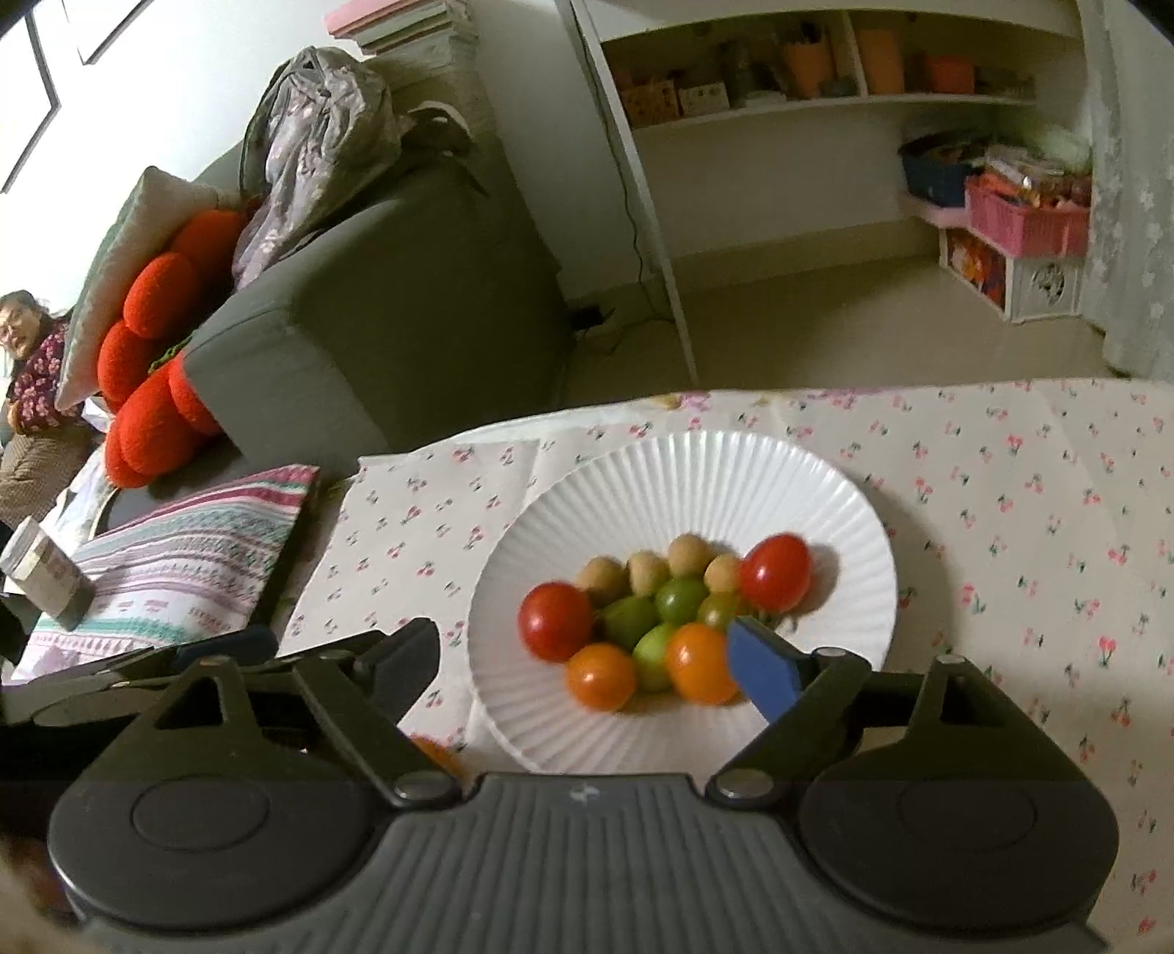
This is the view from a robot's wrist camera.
The distance between the lens and the small tan fruit at pixel (646, 568) is 11 inches.
The red tomato at pixel (556, 617) sits 10 inches from the camera.
Between the patterned cushion at pixel (181, 574) and the white ribbed plate, the more distant from the lens is the patterned cushion.
The distance from the patterned cushion at pixel (181, 574) to the small tan fruit at pixel (646, 568) is 15 inches.
